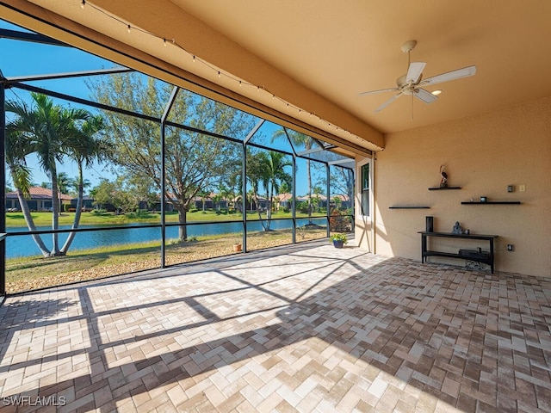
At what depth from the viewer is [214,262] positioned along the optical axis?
16.6 ft

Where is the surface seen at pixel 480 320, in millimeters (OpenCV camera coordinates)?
(2279, 1266, 2531)

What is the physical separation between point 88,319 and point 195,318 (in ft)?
3.96

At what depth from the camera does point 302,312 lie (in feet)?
8.95

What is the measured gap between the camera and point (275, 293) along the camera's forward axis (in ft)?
10.8

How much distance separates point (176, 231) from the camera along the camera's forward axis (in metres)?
8.52

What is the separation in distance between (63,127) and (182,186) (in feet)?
11.8

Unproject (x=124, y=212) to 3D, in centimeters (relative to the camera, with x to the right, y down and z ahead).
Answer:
(-483, 21, 729)

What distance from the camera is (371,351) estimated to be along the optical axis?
6.56 ft

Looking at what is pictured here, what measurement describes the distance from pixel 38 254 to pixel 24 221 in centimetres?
116

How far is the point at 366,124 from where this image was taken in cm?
513

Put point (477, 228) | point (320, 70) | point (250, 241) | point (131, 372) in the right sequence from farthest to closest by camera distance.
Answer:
point (250, 241)
point (477, 228)
point (320, 70)
point (131, 372)

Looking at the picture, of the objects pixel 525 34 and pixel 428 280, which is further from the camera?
pixel 428 280

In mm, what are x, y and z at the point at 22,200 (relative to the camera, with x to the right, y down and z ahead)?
(-4835, -124, 4363)

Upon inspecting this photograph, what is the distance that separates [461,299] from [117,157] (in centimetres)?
879

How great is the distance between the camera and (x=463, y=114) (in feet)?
15.0

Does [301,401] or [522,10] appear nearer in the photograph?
[301,401]

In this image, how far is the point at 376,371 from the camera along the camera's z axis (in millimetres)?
1759

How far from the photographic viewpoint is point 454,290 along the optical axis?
3453 mm

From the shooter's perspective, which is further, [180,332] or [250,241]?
[250,241]

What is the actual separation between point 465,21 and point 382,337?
3.18m

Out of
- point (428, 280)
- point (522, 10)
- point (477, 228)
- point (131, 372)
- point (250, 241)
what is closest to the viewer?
point (131, 372)

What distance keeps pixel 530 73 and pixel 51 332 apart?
666cm
